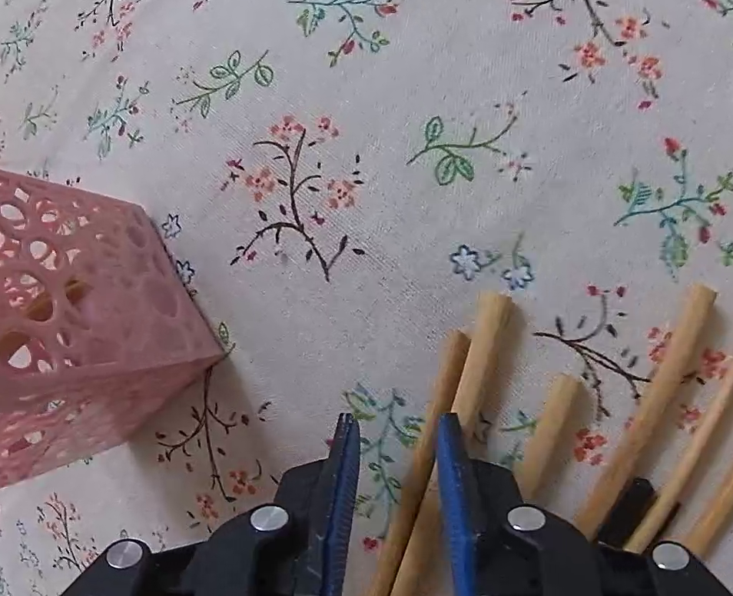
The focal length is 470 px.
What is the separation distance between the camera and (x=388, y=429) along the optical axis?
137 millimetres

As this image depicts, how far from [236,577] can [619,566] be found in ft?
0.21

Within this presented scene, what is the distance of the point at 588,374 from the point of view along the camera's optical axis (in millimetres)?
122

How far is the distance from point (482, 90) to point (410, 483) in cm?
12.2

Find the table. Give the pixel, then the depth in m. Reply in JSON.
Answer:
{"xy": [479, 40], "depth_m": 0.133}

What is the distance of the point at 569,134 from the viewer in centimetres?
12.5

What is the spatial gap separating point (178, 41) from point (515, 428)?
0.634ft

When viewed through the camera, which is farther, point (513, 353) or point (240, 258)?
point (240, 258)

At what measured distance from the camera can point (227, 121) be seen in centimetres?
15.7

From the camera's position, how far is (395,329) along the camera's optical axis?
138 millimetres

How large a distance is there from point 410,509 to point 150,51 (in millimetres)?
206

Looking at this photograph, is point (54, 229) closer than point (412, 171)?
Yes

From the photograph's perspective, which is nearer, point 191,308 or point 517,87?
point 517,87

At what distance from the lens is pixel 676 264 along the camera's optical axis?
0.379 feet

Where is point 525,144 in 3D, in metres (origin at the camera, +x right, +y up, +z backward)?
(0.046, 0.046, -0.129)

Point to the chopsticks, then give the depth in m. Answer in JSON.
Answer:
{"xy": [655, 395], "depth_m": 0.112}

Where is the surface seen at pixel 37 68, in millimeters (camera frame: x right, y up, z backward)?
(-185, 127, -192)

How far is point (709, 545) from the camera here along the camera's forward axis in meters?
0.11

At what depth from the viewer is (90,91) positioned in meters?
0.18
